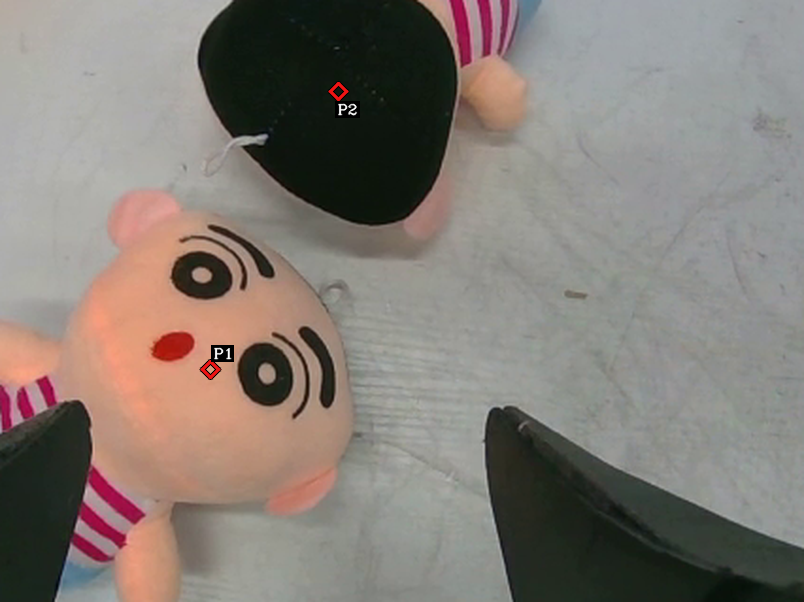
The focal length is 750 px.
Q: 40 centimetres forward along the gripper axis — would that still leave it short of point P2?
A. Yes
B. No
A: B
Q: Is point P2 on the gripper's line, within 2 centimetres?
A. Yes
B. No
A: B
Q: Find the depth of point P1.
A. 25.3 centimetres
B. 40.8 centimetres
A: A
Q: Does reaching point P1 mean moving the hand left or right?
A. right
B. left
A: B
